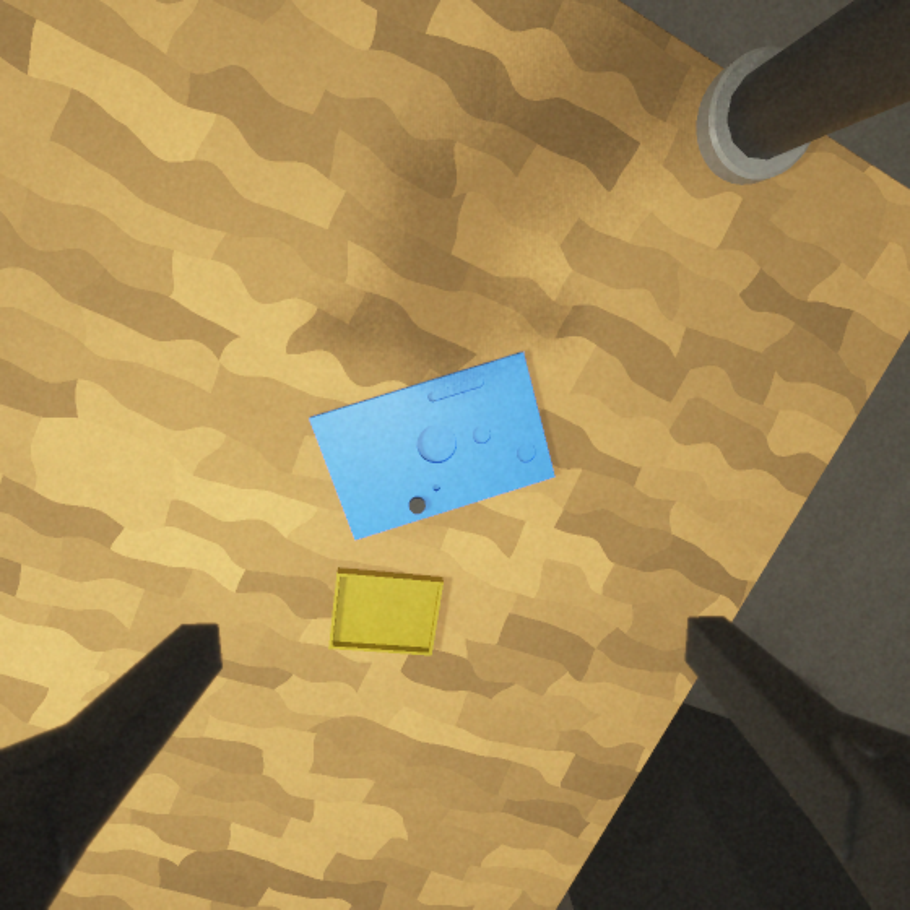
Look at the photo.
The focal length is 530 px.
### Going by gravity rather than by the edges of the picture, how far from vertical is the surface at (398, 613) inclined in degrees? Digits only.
90

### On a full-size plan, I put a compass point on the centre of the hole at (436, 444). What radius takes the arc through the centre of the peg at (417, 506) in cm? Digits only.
6

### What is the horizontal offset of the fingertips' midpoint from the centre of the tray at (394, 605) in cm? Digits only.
20

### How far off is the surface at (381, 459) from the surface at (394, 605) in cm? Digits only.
14

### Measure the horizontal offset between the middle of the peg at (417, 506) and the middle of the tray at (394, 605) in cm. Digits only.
11

